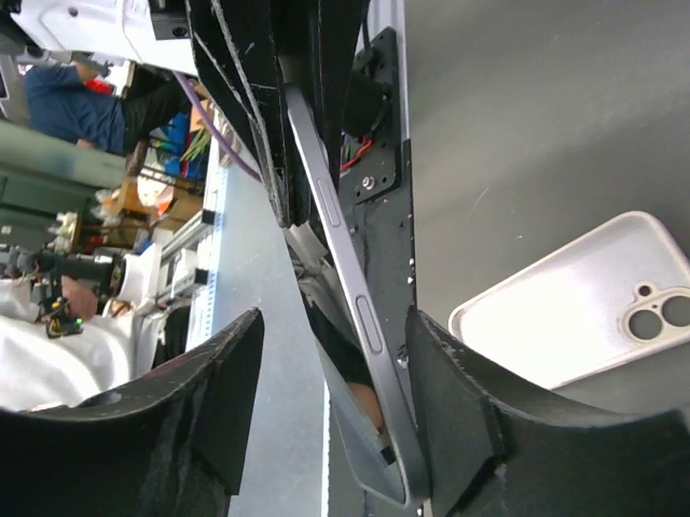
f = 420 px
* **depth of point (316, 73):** 14 centimetres
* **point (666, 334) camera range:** 22 centimetres
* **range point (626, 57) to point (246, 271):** 53 centimetres
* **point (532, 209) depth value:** 30 centimetres
